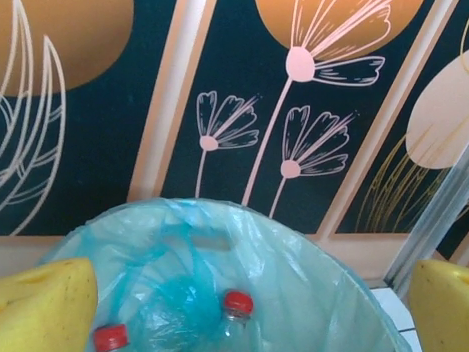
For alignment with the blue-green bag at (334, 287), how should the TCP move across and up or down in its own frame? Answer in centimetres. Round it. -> right 8 and down 21
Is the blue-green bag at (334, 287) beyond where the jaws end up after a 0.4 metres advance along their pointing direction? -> no
